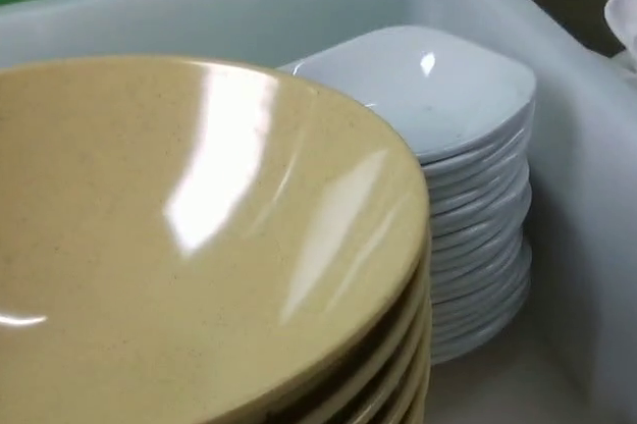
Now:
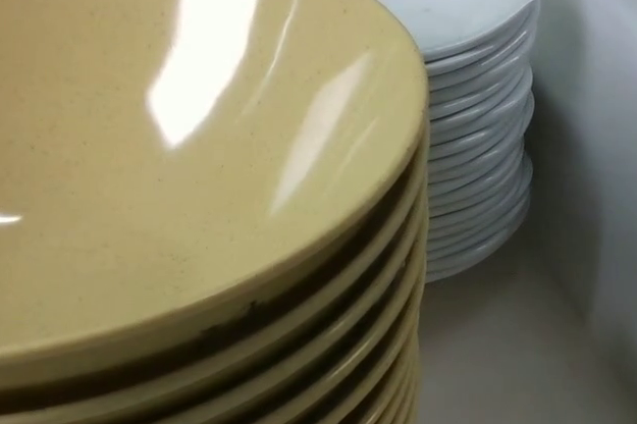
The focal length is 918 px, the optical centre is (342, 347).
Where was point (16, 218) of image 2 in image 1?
[41, 318]
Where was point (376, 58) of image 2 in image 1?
[381, 169]
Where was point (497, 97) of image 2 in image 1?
[496, 191]
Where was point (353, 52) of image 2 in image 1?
[359, 162]
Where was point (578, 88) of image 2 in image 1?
[573, 180]
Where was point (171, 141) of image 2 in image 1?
[189, 242]
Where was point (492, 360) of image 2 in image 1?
out of view
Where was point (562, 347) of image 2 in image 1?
out of view
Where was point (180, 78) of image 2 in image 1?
[196, 183]
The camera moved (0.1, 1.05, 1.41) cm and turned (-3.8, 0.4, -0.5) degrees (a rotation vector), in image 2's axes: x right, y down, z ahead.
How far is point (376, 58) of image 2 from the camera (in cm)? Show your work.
Same point in image 1: (381, 169)
Lens distortion: small
With the camera's turn undone = (381, 169) rotated by (3.8, -0.4, 0.5) degrees = (377, 105)
Shift in y = 105 - 58 = 47 px
Pixels from centre = 105 - 347 = -242 px
Depth = (focal length * move down - pixels from centre * move ahead) / shift = (918 * 1.05 - (-242) * 1.41) / 47 = (963.9 - (-341.22)) / 47 = 1305.12 / 47 = 27.8 cm
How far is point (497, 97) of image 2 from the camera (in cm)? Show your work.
Same point in image 1: (496, 191)
Lens distortion: small
With the camera's turn undone = (496, 191) rotated by (3.8, -0.4, 0.5) degrees = (493, 129)
Shift in y = 129 - 97 = 32 px
Pixels from centre = 129 - 347 = -218 px
Depth = (focal length * move down - pixels from centre * move ahead) / shift = (918 * 1.05 - (-218) * 1.41) / 32 = (963.9 - (-307.38)) / 32 = 1271.28 / 32 = 39.7 cm
